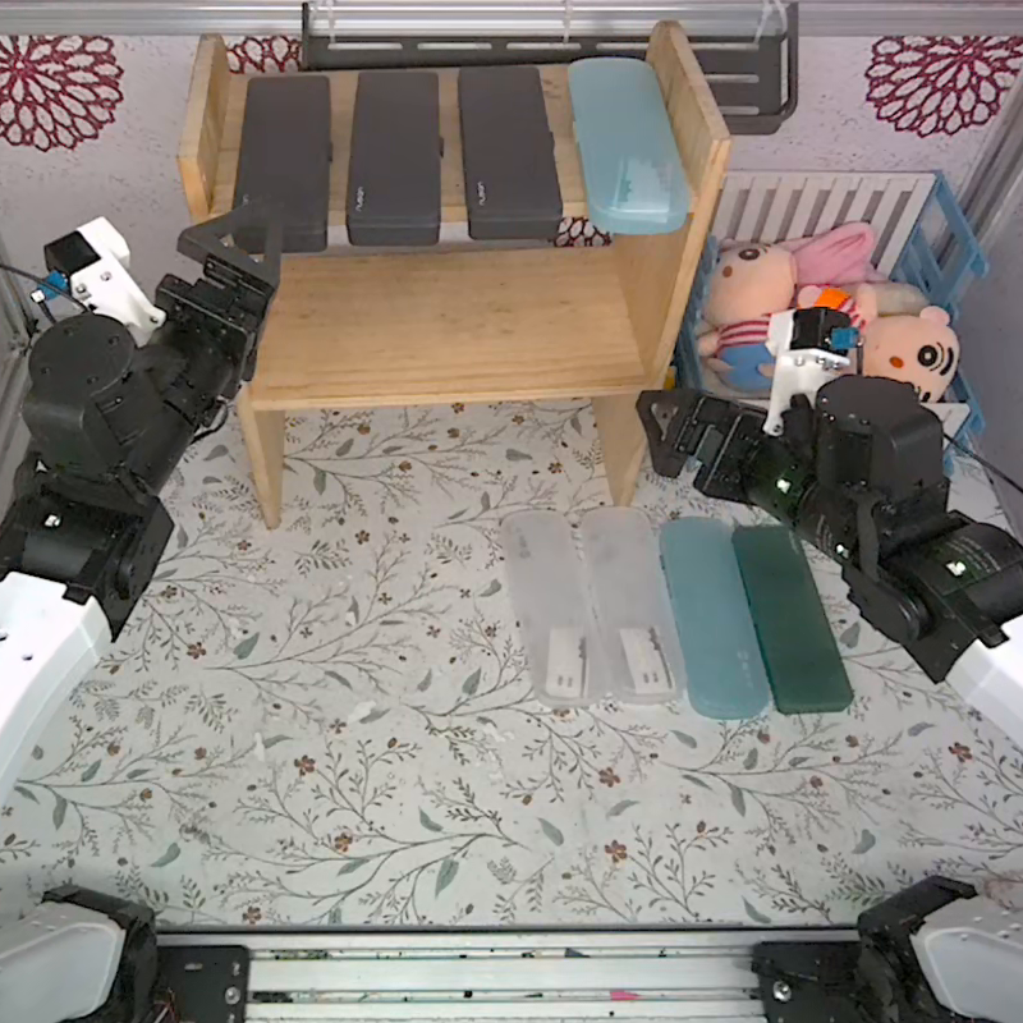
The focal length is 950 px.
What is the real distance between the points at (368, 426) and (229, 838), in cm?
47.5
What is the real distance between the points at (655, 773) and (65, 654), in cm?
58.8
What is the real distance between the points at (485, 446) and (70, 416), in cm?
67.4
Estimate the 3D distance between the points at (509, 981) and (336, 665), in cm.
31.2
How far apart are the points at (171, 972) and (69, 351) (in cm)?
54.5
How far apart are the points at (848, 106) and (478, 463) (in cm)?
57.7
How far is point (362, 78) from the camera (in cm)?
79.0
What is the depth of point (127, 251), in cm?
63.5
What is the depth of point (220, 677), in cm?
93.3
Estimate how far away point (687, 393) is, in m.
0.665
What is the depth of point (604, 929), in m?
0.794
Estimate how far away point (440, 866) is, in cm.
82.2
